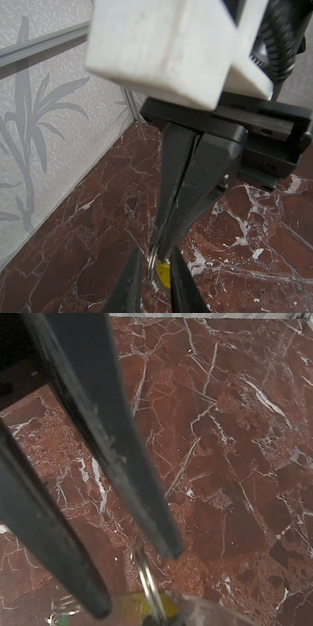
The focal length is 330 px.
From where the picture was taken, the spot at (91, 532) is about 39.6cm away.
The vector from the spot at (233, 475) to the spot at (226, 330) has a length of 32.7cm.
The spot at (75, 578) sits 7.2cm from the camera.
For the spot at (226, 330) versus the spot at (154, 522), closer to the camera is the spot at (154, 522).
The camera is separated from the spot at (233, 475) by 46.7cm.
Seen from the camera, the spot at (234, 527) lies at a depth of 42.6cm.
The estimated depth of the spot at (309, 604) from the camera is 38.8cm.
